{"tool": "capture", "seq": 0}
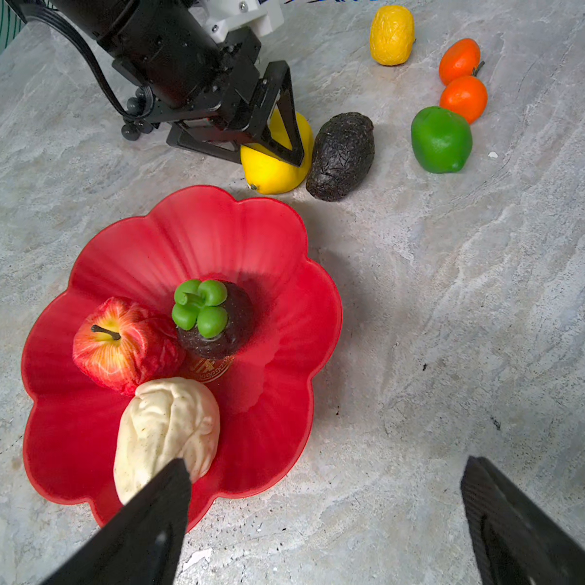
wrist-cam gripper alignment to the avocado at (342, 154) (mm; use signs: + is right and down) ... [20, -55]
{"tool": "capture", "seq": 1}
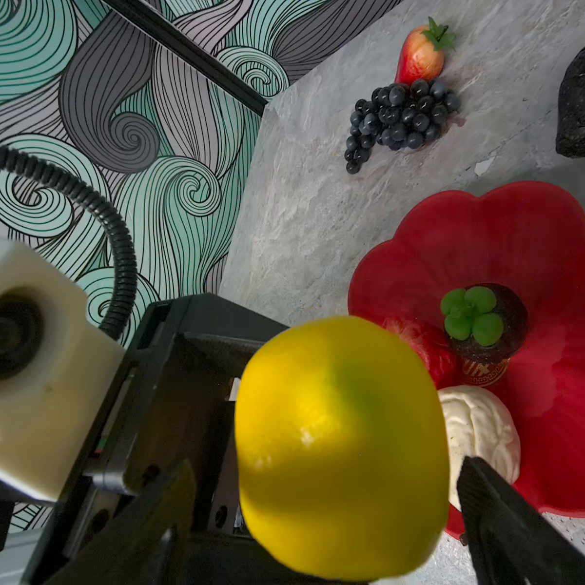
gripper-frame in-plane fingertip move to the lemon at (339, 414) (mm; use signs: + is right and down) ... [4, -33]
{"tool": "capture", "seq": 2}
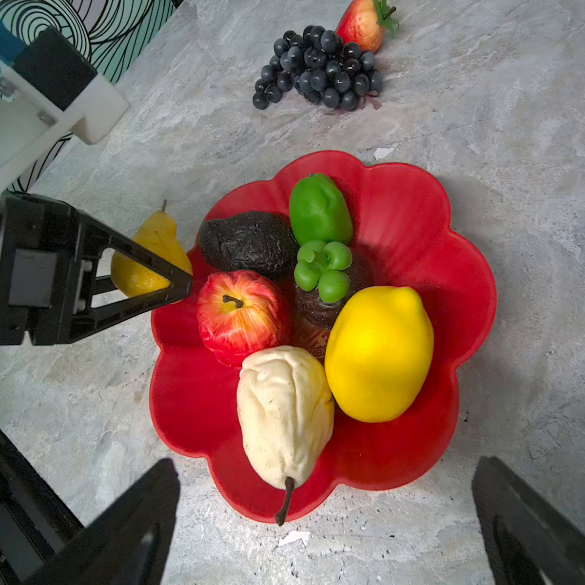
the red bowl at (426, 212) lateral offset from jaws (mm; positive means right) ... 78
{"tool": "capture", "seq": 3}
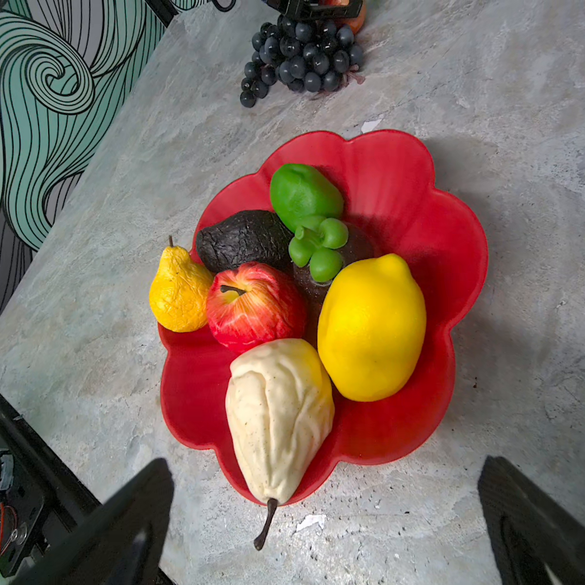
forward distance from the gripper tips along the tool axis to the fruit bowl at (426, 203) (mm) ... 155
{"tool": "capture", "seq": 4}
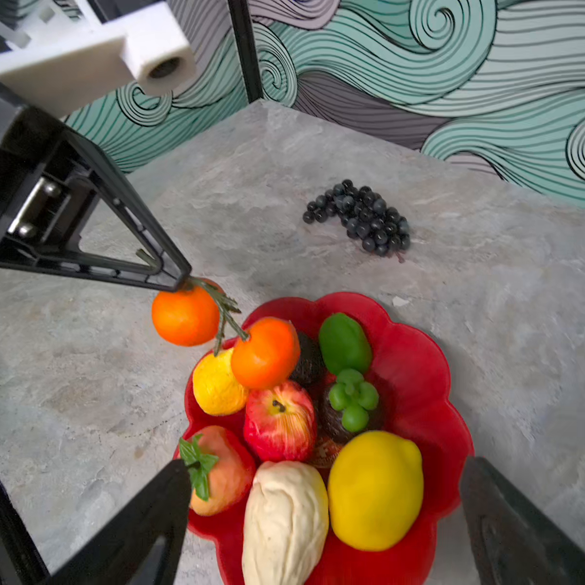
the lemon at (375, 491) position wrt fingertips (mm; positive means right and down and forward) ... [37, 135, 84]
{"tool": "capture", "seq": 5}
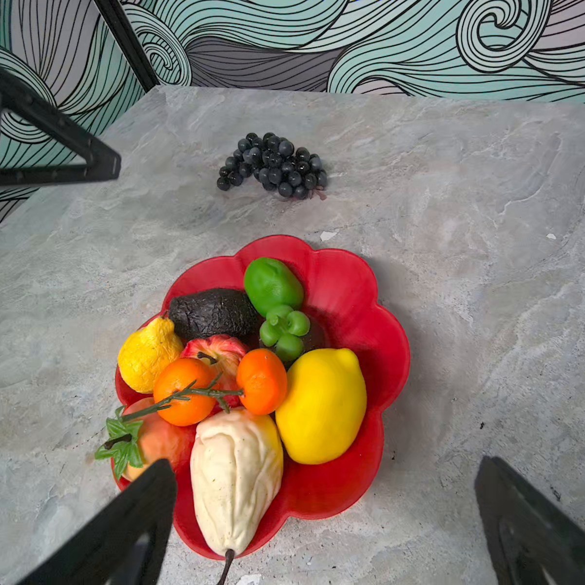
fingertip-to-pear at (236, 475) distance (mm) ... 142
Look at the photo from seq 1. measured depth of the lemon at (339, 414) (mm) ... 71
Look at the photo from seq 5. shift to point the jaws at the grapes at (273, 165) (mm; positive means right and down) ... [-60, -29]
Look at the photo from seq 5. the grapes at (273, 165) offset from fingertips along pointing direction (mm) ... 385
